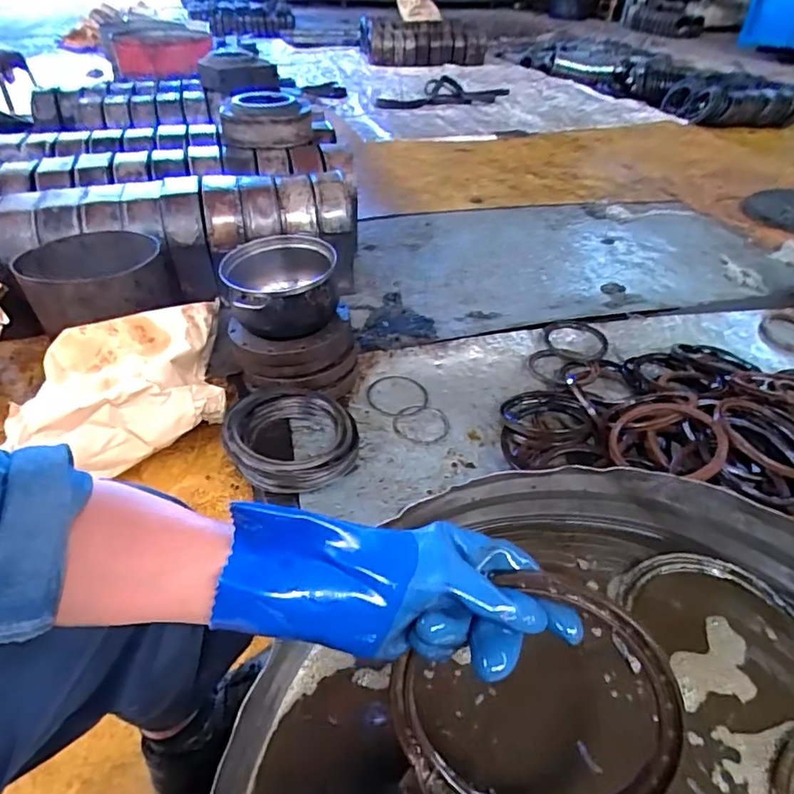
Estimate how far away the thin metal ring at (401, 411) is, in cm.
116.2
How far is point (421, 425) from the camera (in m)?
1.10
